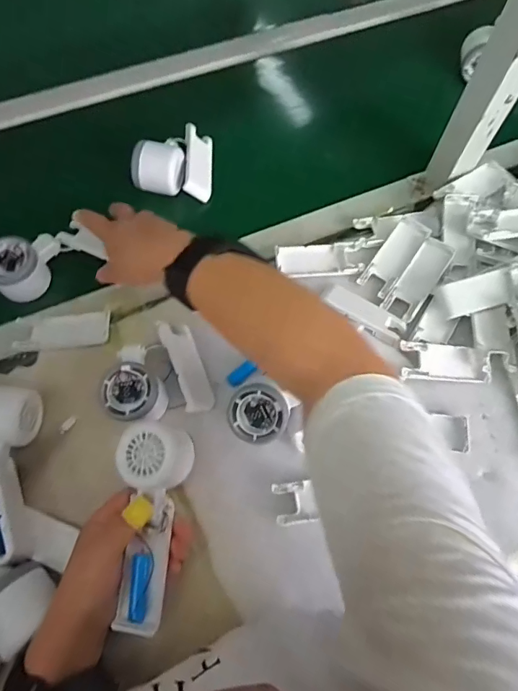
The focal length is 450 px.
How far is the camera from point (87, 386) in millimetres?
477

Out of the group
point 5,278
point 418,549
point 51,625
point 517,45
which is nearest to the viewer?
point 418,549

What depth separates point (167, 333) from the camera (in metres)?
0.472

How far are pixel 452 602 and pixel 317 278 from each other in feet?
1.266

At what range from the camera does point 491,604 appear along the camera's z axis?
19.3 cm

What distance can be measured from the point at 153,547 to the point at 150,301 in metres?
0.263

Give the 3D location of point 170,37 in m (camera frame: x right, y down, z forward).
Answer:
(-0.175, -0.612, 0.893)

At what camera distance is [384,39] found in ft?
2.537

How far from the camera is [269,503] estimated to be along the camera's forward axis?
43.4 cm

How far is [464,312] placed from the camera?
1.631 ft

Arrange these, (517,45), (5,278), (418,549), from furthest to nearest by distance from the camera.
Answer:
(5,278) → (517,45) → (418,549)

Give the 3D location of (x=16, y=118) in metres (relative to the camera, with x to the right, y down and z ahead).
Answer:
(-0.338, -0.317, 0.627)

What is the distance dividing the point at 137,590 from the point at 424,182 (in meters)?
0.572

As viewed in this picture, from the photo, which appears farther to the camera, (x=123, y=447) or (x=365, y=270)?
(x=365, y=270)

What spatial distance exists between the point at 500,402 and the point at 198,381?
323mm

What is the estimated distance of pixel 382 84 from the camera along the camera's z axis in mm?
818

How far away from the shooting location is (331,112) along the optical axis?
0.852 meters

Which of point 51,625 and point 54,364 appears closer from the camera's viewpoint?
point 51,625

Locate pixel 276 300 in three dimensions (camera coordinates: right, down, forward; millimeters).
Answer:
(15, -37, 371)

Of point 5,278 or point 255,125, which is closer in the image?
point 5,278

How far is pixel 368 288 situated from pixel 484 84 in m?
0.237

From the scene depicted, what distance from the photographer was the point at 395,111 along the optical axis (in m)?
0.840

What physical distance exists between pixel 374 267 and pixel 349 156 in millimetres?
460
